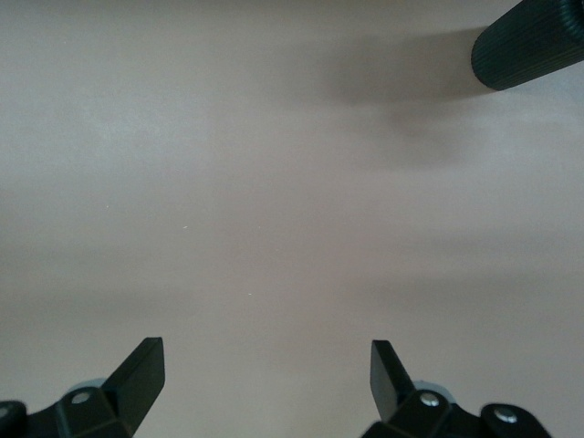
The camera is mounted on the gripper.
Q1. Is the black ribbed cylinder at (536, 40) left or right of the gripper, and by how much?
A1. My estimate is 0.276 meters right.

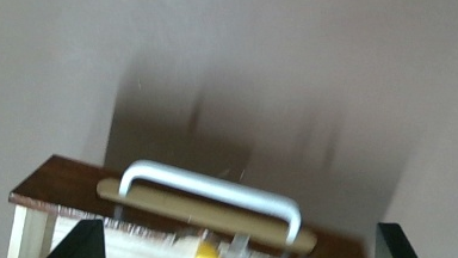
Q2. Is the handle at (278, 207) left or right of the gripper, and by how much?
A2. My estimate is 0.016 meters right.

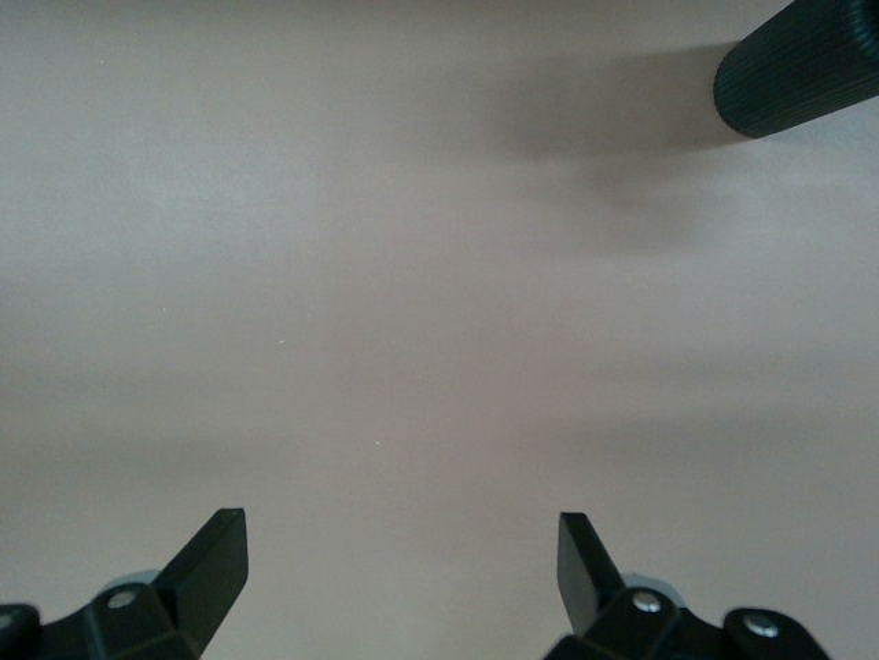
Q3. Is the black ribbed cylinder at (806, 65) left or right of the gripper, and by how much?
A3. My estimate is 0.281 meters right.

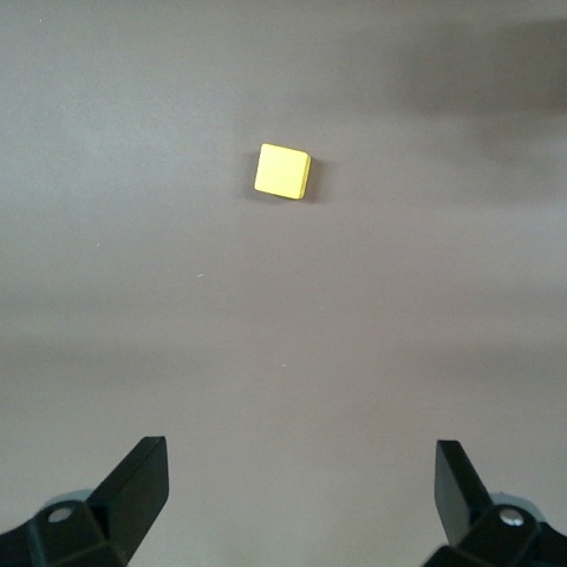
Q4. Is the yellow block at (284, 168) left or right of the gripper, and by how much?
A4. My estimate is 0.041 meters left.

